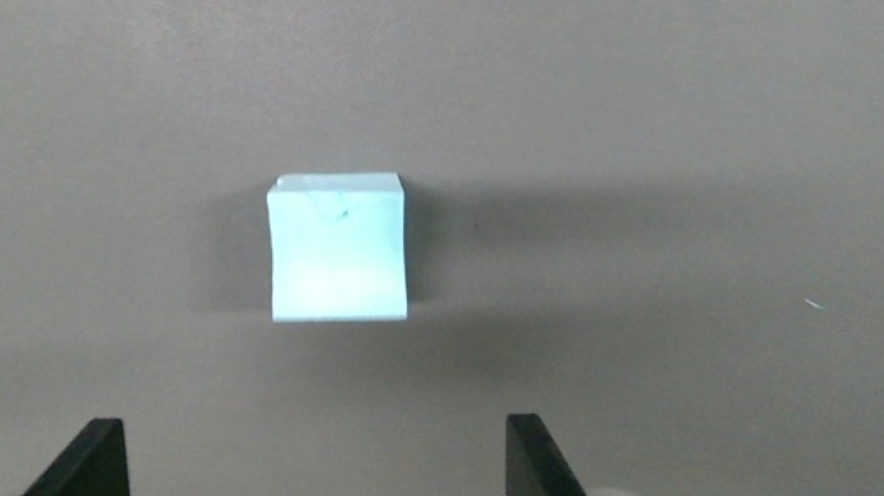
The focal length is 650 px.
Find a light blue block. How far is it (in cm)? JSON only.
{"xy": [333, 222], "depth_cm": 28.7}
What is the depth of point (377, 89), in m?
0.330
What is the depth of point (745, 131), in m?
0.334
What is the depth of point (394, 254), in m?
0.289
